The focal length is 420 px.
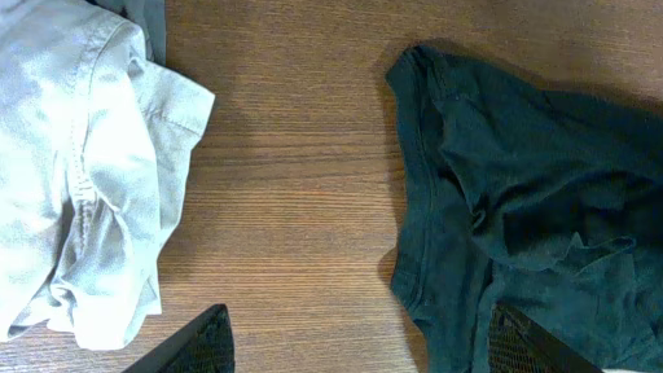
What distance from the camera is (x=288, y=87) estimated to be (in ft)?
0.919

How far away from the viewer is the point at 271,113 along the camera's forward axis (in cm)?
28.0

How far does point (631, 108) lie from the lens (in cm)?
30.7

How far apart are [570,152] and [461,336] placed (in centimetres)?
15.8

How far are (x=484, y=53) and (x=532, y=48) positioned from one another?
3.9 centimetres

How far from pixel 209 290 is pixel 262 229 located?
2.05 inches

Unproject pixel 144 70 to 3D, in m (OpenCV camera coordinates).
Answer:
(-0.095, -0.059, 0.220)

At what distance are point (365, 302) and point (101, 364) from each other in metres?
0.173

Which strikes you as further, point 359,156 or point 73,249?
point 359,156

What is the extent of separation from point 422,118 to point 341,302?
0.139 metres

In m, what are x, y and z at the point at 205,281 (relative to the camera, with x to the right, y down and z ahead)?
(-0.082, 0.062, 0.282)

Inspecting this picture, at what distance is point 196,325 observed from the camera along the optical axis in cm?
8.4

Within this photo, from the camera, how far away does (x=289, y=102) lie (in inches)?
11.06

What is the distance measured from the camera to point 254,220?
283mm

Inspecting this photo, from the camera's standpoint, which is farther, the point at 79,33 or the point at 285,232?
the point at 285,232

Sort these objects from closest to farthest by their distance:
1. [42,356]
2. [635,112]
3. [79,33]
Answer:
1. [79,33]
2. [42,356]
3. [635,112]

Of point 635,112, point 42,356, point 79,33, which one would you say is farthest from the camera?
point 635,112

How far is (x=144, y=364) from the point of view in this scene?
0.229ft

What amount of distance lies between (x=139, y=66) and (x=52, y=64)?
1.41 inches

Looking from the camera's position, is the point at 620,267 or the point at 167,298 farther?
the point at 620,267

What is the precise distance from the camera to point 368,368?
11.81 inches

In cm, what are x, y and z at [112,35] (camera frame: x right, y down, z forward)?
(-10.4, -7.2, 20.5)

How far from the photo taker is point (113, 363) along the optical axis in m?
0.279
